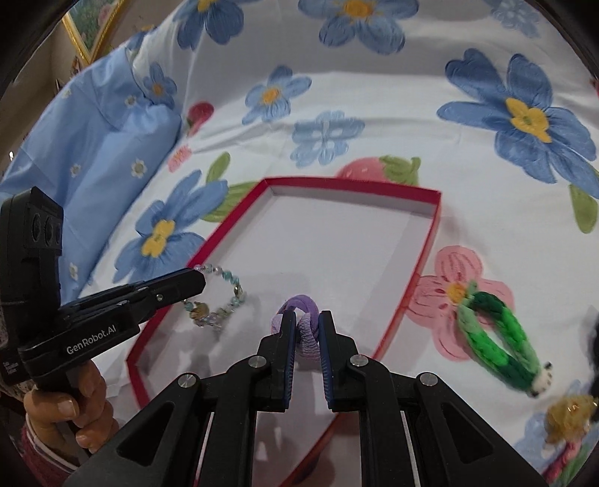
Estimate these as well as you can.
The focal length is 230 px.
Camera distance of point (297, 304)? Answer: 14 centimeters
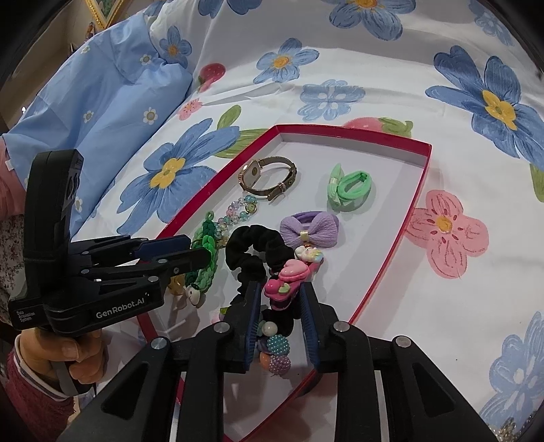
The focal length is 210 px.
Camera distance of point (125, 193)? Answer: 36 centimeters
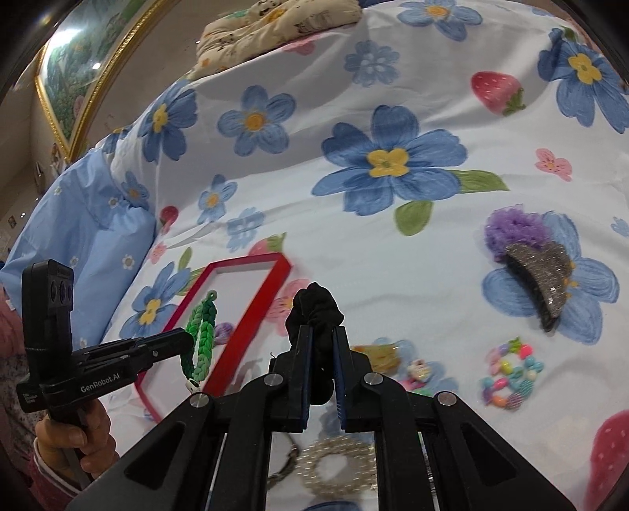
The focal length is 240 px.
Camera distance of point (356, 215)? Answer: 34 centimeters
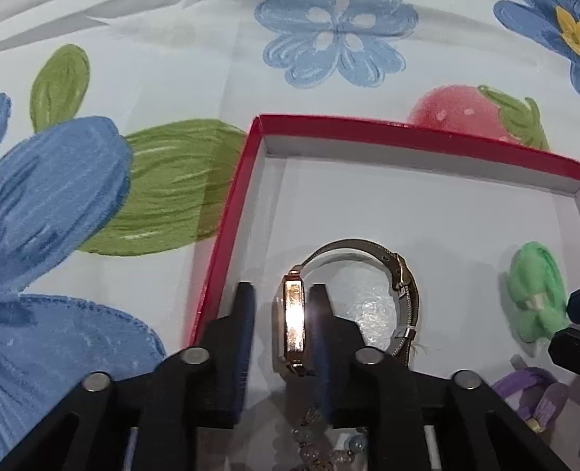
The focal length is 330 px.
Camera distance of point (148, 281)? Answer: 13 centimeters
